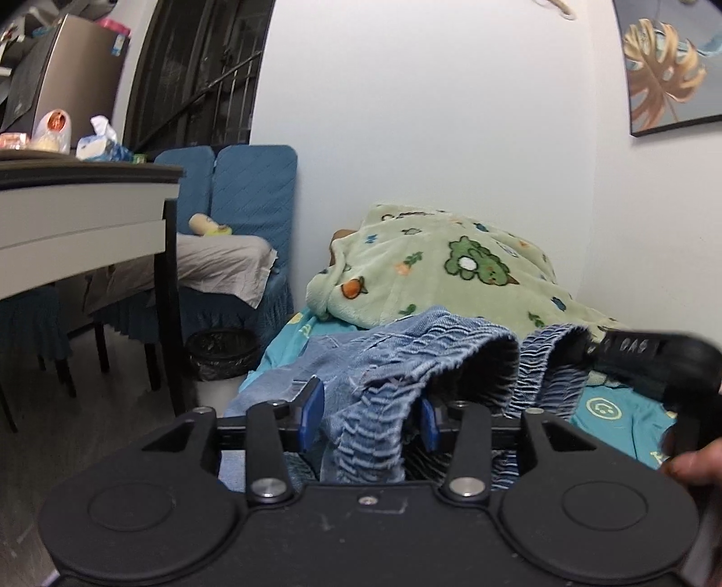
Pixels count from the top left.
1. How far is pixel x=203, y=63 from where the picture was taken? Answer in centimeters. Return JSON.
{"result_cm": 118.2}
2. From this vantage point, how far off is pixel x=591, y=200? Answer in centimeters. Return JSON.
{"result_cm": 114.0}
3. Not the pixel distance, the real one: how far is pixel x=364, y=297 from pixel x=294, y=33? Answer in centimeters. Return JSON.
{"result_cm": 122.4}
4. For pixel x=294, y=33 and pixel x=364, y=297, which is farther from the camera? Return JSON.
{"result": "pixel x=294, y=33"}
5. Straight-line distance, pixel x=190, y=384 to pixel x=272, y=177? Answer in centimeters. Return JSON.
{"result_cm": 79.4}
6. I'm checking: pixel x=190, y=384 further than 49 centimetres from the camera? Return JSON.
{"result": true}
7. In this photo, does pixel x=272, y=177 lie less than 52 centimetres from the point the shot was taken from? Return JSON.
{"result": false}
